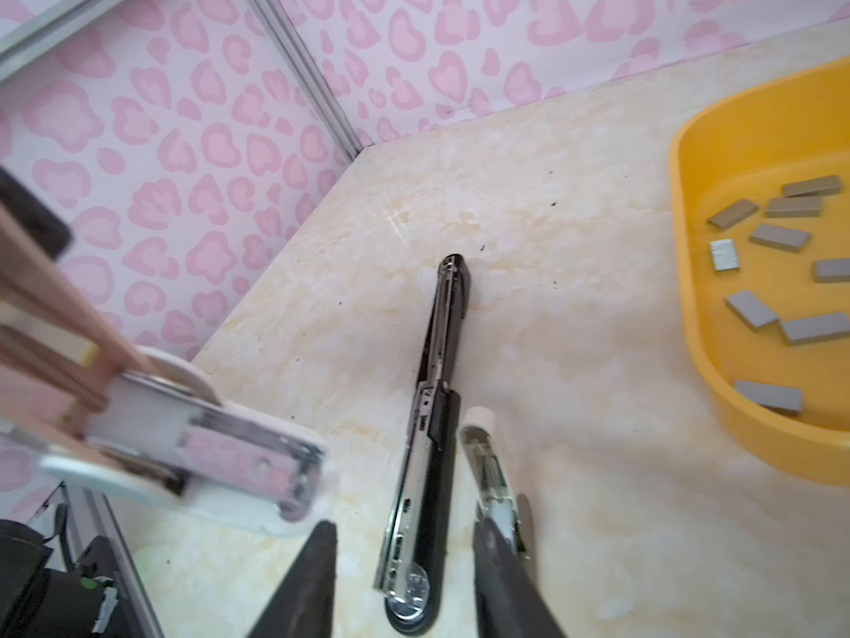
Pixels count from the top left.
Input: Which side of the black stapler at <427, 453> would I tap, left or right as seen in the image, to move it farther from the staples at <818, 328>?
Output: right
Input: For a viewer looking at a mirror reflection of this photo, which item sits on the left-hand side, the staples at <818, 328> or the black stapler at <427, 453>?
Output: the staples
